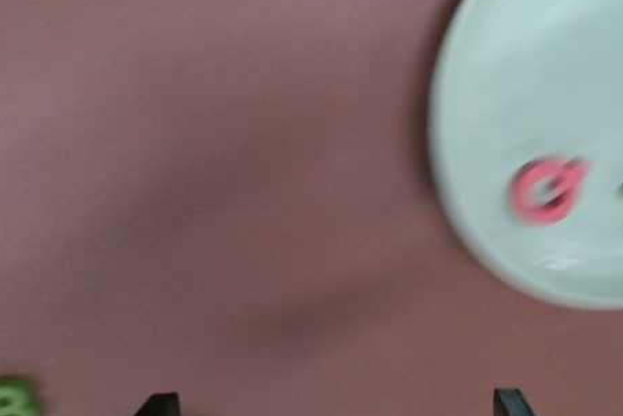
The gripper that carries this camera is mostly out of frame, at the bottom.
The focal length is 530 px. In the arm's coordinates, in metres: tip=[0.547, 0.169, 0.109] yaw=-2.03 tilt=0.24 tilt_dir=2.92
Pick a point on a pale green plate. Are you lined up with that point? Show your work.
Pale green plate: pixel (588, 40)
Going straight down, the gripper lands at: (335, 249)
Error right in the image ≈ 0.118 m
Error up in the image ≈ 0.100 m
Image right, in the arm's axes = (cos(yaw), sin(yaw)) = (cos(-2.03), sin(-2.03)) = (-0.443, -0.896)
Image up, in the arm's axes = (-sin(yaw), cos(yaw)) = (0.896, -0.443)
Move = error right × image right + error up × image up = 0.118 × (-0.443, -0.896) + 0.100 × (0.896, -0.443) = (0.037, -0.150) m
Goal = tip + move = (0.547, 0.169) + (0.037, -0.150) = (0.584, 0.019) m
Length of the move = √(0.037² + (-0.150)²) = 0.154 m
Lined up (within 0.02 m)? 0.154 ≥ 0.02, so no
